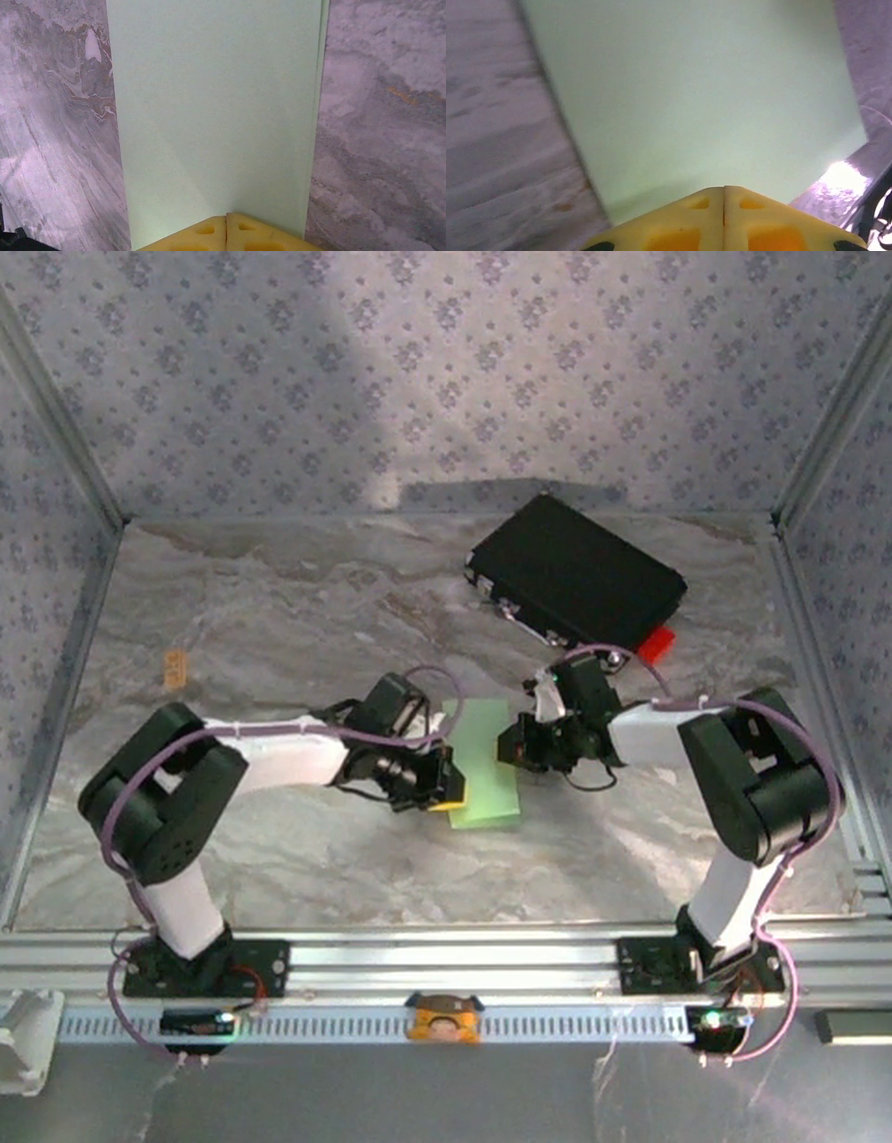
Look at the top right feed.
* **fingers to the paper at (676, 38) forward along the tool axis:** 16 mm
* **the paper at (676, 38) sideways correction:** left: 12 mm
